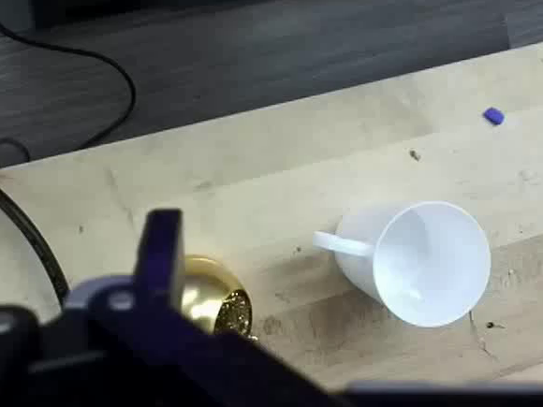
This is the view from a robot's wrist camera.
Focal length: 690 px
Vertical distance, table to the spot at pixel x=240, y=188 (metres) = 0.000
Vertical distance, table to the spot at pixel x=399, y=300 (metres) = 0.082
